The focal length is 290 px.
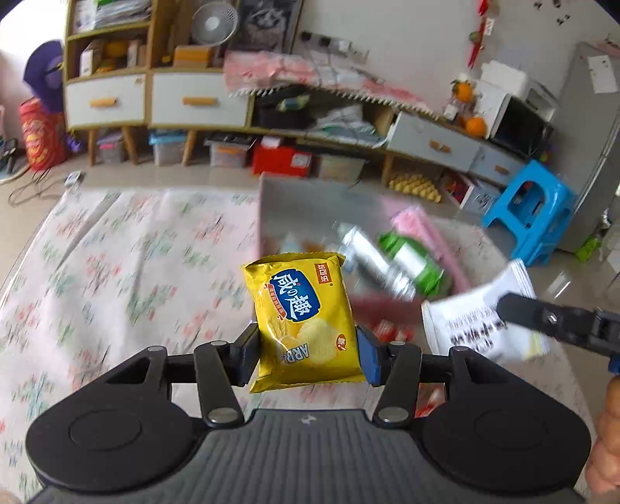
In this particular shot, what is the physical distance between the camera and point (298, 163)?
1090 millimetres

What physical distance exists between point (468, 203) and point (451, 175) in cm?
19.9

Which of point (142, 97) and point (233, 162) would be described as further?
point (233, 162)

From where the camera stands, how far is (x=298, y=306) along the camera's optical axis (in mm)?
144

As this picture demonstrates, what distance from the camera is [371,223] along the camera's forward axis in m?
0.424

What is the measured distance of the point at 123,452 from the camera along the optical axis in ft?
0.133

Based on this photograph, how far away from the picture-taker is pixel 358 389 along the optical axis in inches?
9.24

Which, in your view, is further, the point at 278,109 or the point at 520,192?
the point at 520,192

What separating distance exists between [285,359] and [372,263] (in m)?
0.212

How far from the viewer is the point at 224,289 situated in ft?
0.915

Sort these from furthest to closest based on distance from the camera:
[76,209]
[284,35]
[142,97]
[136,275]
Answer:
[284,35] → [142,97] → [76,209] → [136,275]

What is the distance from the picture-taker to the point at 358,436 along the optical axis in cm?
5.3

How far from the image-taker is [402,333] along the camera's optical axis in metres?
0.250

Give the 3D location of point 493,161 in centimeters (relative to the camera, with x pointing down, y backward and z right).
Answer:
(-50.7, -114.9, 93.0)

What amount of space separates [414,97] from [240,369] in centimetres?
122.5

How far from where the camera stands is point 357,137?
100.4 centimetres

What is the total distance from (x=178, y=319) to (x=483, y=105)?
146.2cm

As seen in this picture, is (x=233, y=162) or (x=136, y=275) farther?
(x=233, y=162)

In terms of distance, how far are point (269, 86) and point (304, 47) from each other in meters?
0.327

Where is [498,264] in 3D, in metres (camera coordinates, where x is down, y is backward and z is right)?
(0.002, -0.448, 0.354)

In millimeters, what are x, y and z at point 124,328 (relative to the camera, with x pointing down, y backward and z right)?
(59, -218, -165)

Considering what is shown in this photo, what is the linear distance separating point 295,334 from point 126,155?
4.007ft

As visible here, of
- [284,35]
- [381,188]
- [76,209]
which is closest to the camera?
[76,209]
